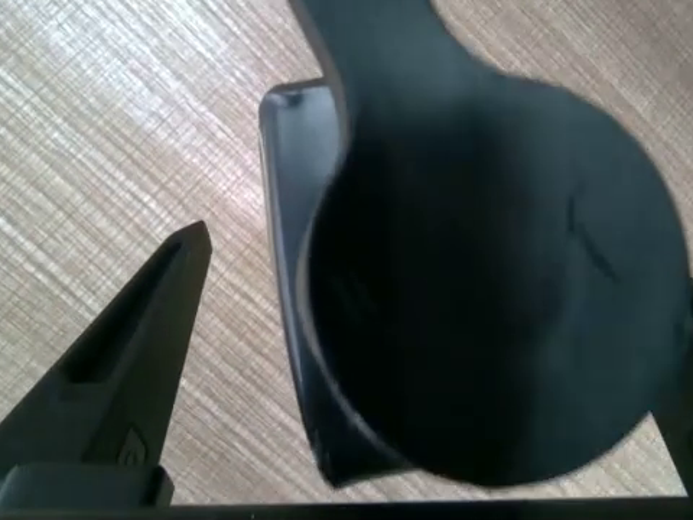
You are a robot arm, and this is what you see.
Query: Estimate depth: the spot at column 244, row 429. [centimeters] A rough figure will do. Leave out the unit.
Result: 17
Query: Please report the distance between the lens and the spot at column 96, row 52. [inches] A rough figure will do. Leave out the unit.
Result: 6
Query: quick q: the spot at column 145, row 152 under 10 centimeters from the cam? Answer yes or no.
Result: No
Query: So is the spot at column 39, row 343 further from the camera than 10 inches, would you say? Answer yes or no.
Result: No
